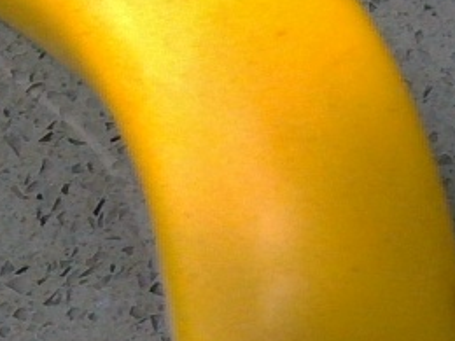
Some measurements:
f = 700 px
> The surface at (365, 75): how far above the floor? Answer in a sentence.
Measured up from the floor, the surface at (365, 75) is at 4.7 cm.
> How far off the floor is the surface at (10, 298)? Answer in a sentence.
The surface at (10, 298) is 0.0 cm above the floor.
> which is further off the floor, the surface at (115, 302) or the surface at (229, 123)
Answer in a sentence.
Of the surface at (115, 302) and the surface at (229, 123), the surface at (229, 123) is higher.
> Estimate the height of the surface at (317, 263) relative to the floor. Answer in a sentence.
Relative to the floor, the height of the surface at (317, 263) is 4.7 cm.
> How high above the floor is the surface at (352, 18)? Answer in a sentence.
Measured up from the floor, the surface at (352, 18) is at 4.7 cm.
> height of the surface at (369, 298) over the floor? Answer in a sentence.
The surface at (369, 298) is 4.6 cm above the floor.
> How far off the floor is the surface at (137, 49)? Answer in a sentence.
Relative to the floor, the height of the surface at (137, 49) is 4.5 cm.
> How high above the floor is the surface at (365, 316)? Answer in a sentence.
Relative to the floor, the height of the surface at (365, 316) is 4.6 cm.
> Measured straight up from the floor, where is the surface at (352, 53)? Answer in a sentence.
Relative to the floor, the height of the surface at (352, 53) is 4.8 cm.
